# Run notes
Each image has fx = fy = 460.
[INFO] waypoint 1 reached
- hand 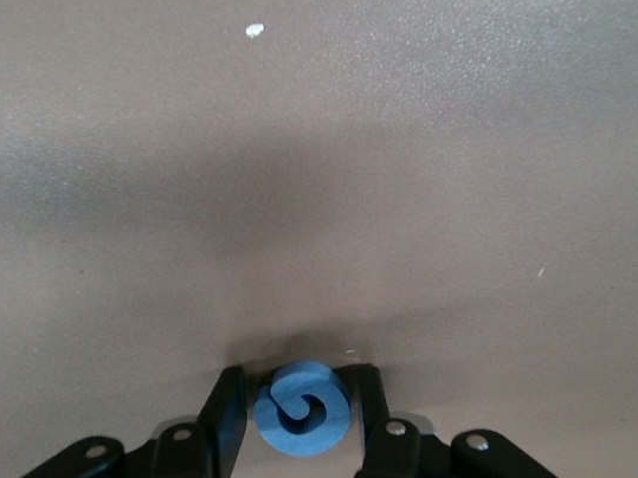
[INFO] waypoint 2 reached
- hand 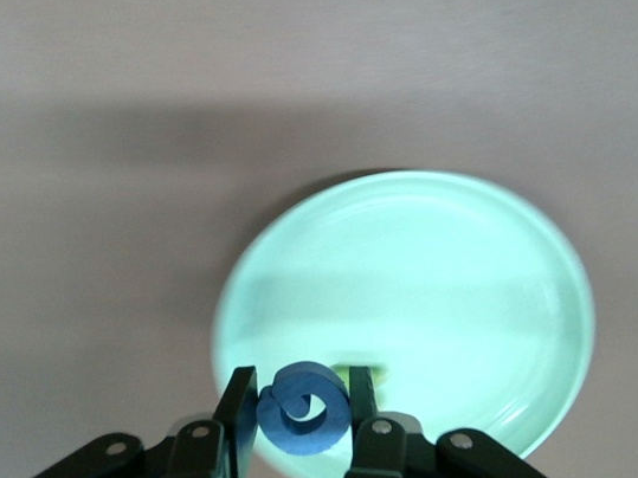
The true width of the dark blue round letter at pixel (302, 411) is 1.2 inches.
